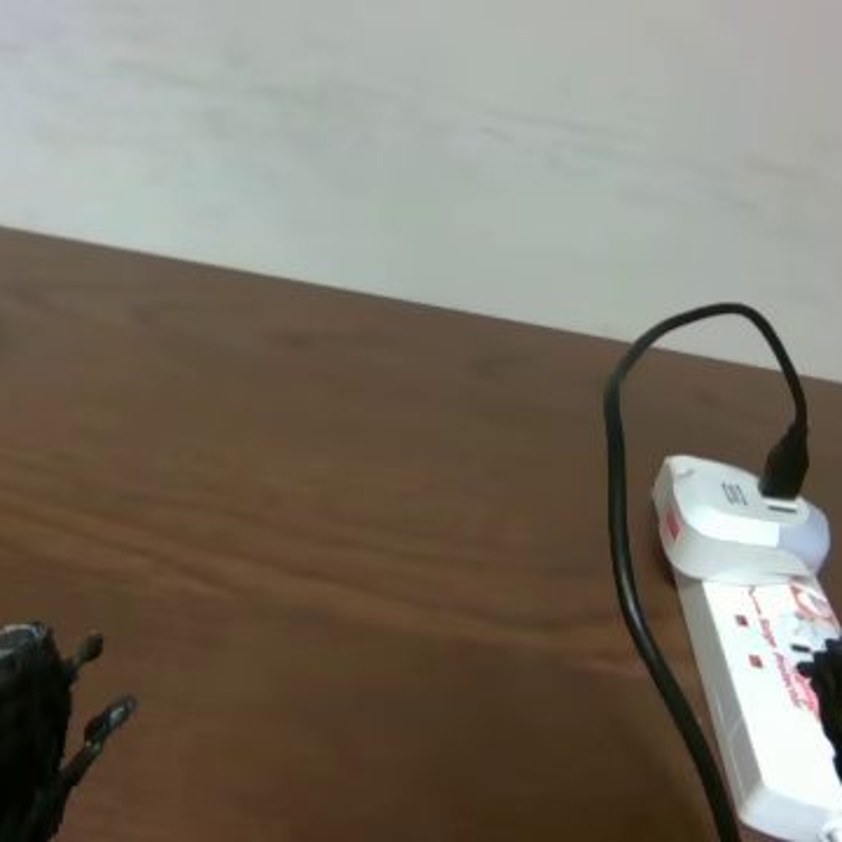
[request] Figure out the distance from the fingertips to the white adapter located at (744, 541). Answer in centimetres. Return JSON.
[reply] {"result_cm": 28.8}
